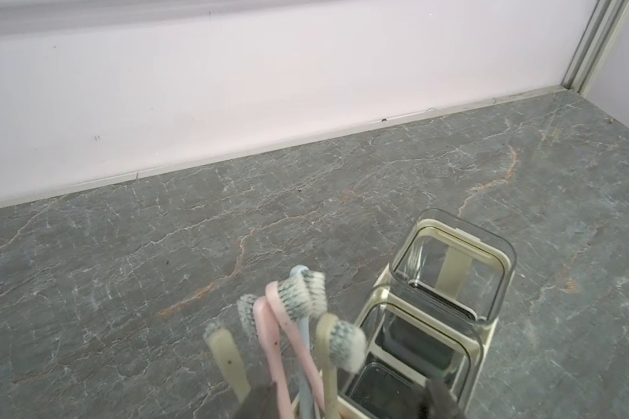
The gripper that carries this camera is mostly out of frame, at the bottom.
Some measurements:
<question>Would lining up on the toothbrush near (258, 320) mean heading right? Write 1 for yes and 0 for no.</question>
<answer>0</answer>
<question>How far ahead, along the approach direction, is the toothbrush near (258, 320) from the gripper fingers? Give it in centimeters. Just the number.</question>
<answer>6.5</answer>
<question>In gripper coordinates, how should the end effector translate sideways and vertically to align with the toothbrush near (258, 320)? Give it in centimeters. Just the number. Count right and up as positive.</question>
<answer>[-3.7, -3.7]</answer>
